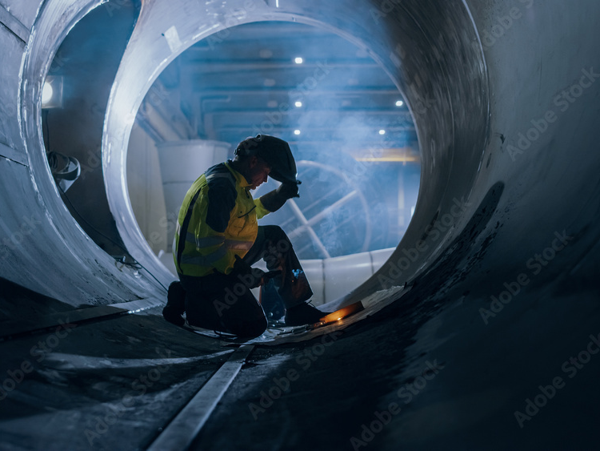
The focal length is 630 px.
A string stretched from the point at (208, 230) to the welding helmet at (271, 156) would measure 0.63 meters.
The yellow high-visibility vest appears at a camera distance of 3.30 meters.
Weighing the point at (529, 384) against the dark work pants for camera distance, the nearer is the point at (529, 384).
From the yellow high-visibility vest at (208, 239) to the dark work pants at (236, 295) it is 0.33 meters.
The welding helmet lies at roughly 3.69 meters from the camera.
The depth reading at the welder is 3.70 meters.
